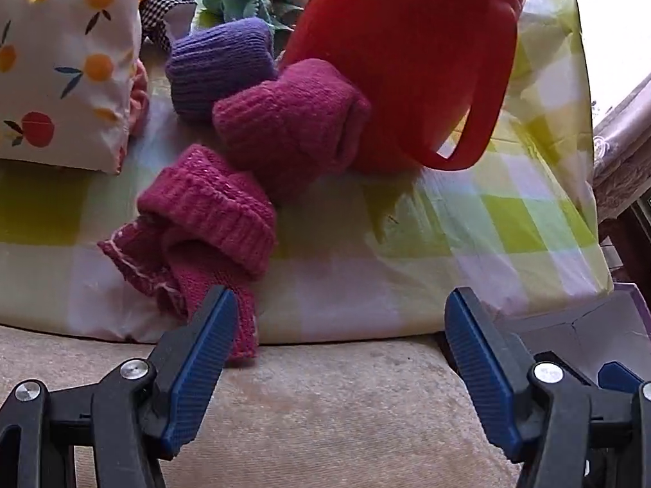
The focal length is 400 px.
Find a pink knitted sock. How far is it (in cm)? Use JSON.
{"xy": [294, 130], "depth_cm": 18.3}
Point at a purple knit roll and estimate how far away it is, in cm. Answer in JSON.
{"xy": [216, 63], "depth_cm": 20.3}
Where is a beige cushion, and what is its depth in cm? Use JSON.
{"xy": [344, 460], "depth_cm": 11.5}
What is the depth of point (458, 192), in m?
0.298
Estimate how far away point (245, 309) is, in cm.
15.2
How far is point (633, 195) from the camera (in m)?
1.300
